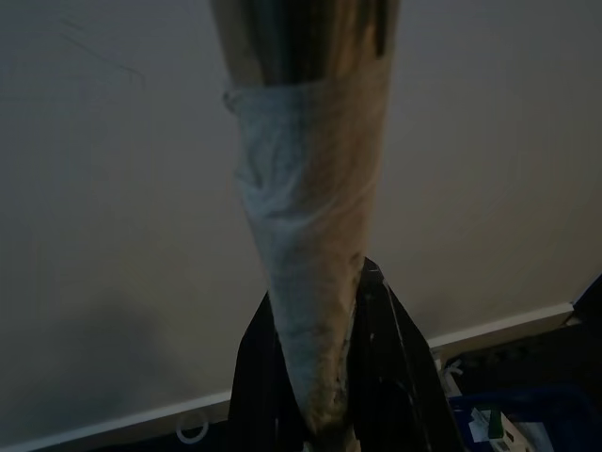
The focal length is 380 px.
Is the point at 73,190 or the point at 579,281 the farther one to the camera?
the point at 579,281

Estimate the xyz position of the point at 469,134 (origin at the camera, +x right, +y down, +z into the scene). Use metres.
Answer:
(0.168, -0.092, 0.388)

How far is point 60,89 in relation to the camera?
0.858ft

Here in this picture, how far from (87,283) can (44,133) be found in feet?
0.546

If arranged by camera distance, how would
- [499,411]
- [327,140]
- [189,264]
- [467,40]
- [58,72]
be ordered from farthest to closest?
[499,411]
[189,264]
[467,40]
[58,72]
[327,140]

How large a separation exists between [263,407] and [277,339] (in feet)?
0.038

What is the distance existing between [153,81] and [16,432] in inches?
21.66

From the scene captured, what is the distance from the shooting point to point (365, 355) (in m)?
0.069

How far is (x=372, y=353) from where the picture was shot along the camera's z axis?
67 millimetres

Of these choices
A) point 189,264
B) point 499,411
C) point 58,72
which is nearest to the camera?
point 58,72

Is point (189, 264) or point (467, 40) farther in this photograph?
point (189, 264)

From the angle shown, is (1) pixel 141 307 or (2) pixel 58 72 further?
(1) pixel 141 307

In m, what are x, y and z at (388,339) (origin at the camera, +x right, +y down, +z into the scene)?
(0.016, 0.021, 0.070)

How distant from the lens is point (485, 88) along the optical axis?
1.166 ft

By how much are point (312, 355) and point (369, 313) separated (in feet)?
0.054

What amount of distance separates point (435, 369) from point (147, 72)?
274mm

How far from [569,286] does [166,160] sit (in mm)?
781

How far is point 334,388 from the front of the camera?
0.067m

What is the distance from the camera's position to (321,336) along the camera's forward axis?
62 mm

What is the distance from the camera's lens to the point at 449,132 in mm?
378

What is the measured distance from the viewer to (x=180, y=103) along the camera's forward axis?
288 mm

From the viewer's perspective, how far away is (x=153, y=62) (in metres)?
0.265

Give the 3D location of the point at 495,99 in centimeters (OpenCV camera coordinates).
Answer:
(18.4, -12.0, 36.6)
